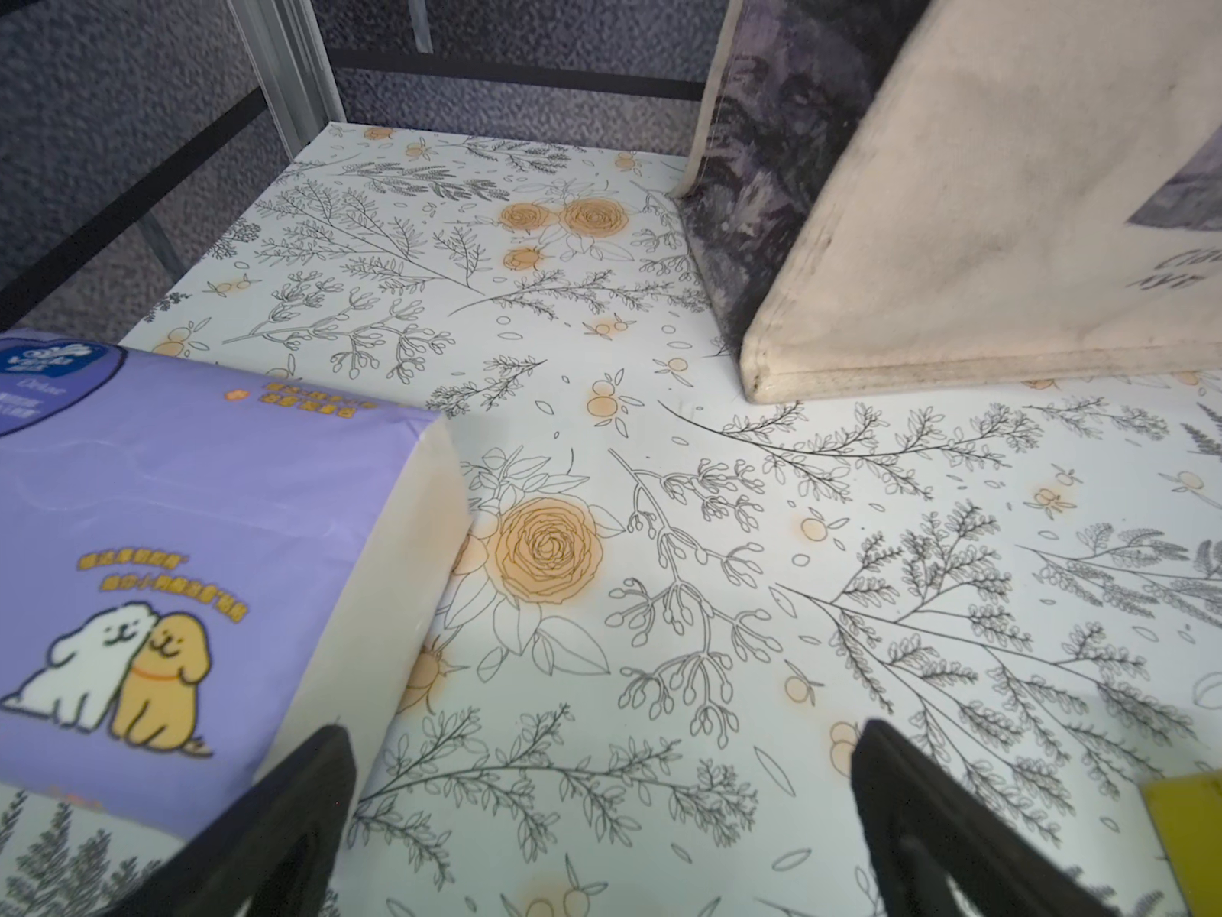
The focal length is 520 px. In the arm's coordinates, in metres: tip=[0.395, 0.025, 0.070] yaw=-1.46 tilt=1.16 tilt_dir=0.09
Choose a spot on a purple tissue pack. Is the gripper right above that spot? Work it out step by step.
Purple tissue pack: pixel (92, 555)
Going straight down, the gripper lands at: (588, 797)
Offset right in the picture ≈ -0.103 m
Offset up in the picture ≈ 0.032 m
Picture right, in the arm's axes = (cos(yaw), sin(yaw)) = (cos(-1.46), sin(-1.46)) = (0.111, -0.994)
Picture up, in the arm's axes = (-sin(yaw), cos(yaw)) = (0.994, 0.111)
Move = offset right × picture right + offset up × picture up = -0.103 × (0.111, -0.994) + 0.032 × (0.994, 0.111) = (0.020, 0.106) m
New position = tip + move = (0.395, 0.025) + (0.020, 0.106) = (0.415, 0.131) m
Distance to move = √(0.020² + 0.106²) = 0.108 m
Lined up (within 0.02 m)? 0.108 ≥ 0.02, so no
